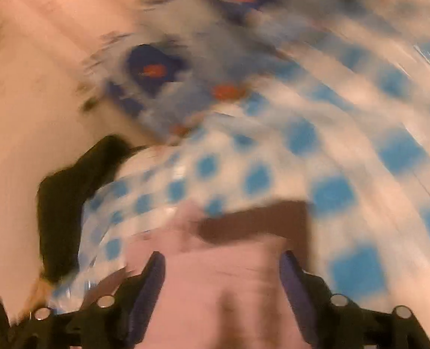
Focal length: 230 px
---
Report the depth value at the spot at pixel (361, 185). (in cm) roughly 22.0 cm
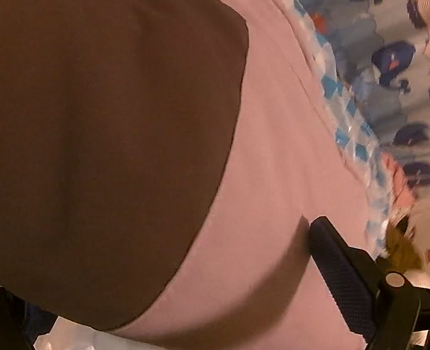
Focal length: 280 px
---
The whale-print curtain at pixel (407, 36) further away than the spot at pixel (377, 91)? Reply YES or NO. NO
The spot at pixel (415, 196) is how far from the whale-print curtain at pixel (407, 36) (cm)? roughly 108.7 cm
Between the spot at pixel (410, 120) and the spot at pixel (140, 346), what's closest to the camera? the spot at pixel (140, 346)
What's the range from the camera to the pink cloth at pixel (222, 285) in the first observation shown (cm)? roughly 24.2 cm
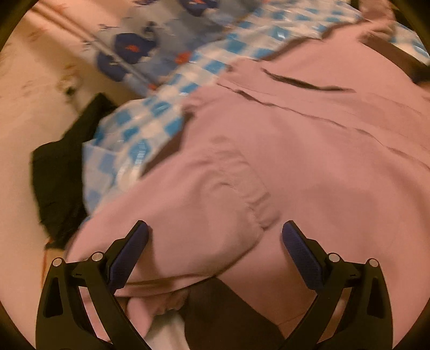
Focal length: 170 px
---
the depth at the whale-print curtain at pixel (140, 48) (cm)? roughly 59.1 cm
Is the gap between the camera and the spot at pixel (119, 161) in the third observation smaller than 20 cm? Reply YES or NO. NO
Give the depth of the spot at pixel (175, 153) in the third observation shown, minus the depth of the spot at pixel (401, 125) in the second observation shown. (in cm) -88.0 cm
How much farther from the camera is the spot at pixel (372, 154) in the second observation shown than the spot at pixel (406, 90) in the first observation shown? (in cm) 69.3 cm
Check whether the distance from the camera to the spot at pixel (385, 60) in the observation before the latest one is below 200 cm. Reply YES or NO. YES
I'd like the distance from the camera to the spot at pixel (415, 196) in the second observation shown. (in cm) roughly 149.8 cm
